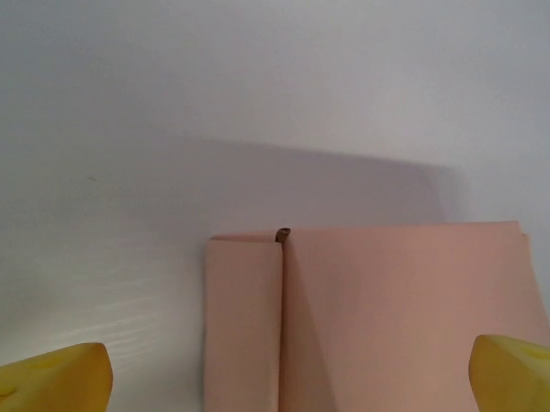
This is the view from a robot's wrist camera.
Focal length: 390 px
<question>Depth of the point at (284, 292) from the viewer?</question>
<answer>Close to 4.1 inches.</answer>
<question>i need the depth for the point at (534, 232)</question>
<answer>Depth: 11.0 inches.</answer>
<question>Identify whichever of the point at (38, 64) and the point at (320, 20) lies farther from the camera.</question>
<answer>My answer is the point at (320, 20).</answer>
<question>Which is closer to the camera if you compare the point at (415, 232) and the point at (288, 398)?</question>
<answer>the point at (288, 398)</answer>
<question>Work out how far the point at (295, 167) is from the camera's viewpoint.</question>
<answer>6.3 inches.</answer>
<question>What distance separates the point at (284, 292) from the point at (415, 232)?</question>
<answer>Looks like 2.1 inches.</answer>
